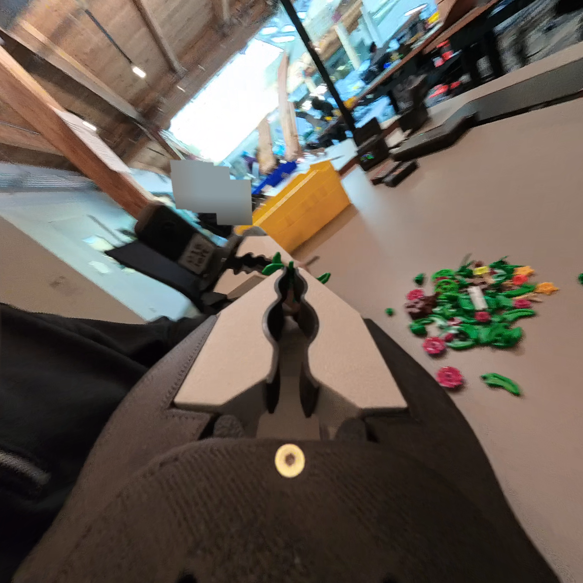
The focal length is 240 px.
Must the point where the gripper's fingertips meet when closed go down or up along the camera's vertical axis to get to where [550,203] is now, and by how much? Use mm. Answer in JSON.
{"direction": "up", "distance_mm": 60}

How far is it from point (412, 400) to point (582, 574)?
105 millimetres

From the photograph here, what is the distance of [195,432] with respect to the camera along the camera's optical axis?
0.191 feet

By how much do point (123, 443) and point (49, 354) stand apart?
12.88 inches

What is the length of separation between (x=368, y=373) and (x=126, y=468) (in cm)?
6.3

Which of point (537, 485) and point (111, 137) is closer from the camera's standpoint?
point (537, 485)

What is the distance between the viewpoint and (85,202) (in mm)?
4541

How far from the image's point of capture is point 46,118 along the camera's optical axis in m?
1.470

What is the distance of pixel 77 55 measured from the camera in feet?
10.607

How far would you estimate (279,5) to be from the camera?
4.642 metres

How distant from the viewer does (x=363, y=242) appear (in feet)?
1.244

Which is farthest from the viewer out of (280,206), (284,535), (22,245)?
(22,245)

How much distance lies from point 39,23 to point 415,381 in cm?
468.0

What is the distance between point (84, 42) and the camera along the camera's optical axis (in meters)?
3.172

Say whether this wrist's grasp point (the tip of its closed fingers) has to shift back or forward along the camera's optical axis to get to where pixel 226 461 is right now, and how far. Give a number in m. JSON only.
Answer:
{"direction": "back", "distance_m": 0.103}

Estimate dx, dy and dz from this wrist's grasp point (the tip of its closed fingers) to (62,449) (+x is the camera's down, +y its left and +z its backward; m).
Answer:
(0.148, 0.193, -0.054)

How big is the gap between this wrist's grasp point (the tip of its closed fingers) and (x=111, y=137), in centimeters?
679.9

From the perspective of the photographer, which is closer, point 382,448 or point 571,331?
point 382,448

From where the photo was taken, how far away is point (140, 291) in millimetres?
4208

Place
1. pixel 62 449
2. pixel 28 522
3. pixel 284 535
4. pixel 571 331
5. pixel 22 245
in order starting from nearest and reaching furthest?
pixel 284 535
pixel 571 331
pixel 28 522
pixel 62 449
pixel 22 245

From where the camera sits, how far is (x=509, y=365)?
0.146 meters

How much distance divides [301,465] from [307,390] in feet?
0.080

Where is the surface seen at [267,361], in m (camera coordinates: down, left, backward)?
(0.022, 0.008, -0.076)

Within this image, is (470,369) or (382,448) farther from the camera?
(470,369)

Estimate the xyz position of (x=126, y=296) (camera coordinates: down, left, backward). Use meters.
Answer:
(0.074, 2.582, -3.833)

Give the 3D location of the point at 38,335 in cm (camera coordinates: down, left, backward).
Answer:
(5.2, 29.6, -28.7)

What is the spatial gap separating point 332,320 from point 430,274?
7.51 inches
